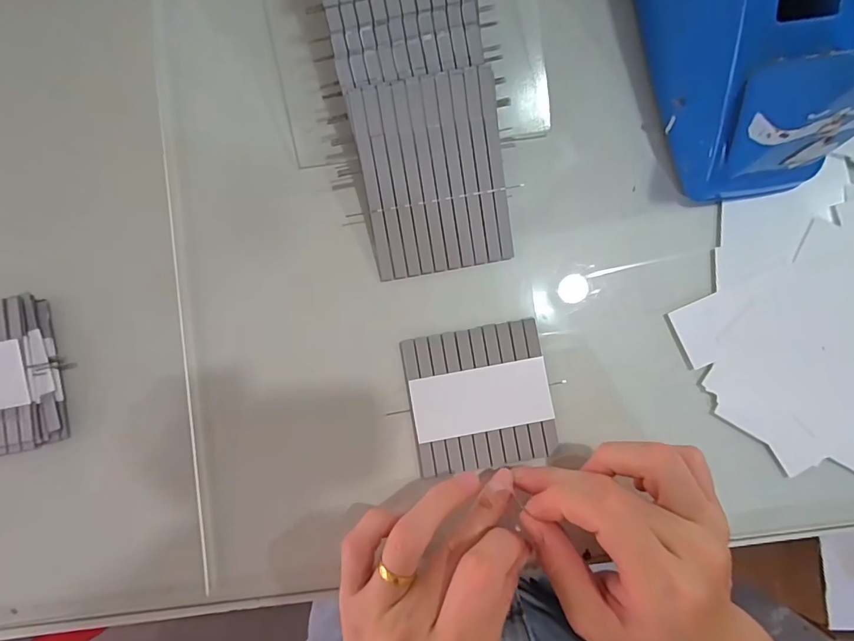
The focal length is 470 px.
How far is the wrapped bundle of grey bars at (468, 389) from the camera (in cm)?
26.3
